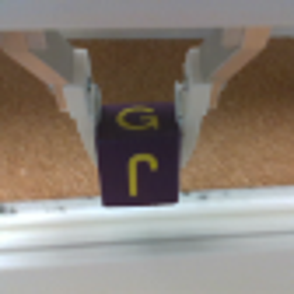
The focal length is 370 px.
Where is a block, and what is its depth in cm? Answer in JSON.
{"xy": [138, 145], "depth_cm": 15.4}
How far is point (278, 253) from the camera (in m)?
0.231
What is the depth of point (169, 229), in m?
0.242
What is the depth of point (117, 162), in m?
0.157
